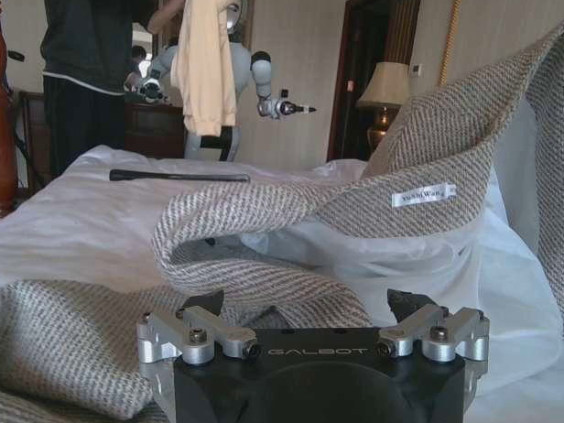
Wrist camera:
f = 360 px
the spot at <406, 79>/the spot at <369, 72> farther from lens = spot at <369, 72>
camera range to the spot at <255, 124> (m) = 3.72
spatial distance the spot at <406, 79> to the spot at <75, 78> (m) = 2.12
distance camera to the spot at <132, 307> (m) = 0.31
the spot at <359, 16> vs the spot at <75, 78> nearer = spot at <75, 78>
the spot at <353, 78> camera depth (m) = 3.80
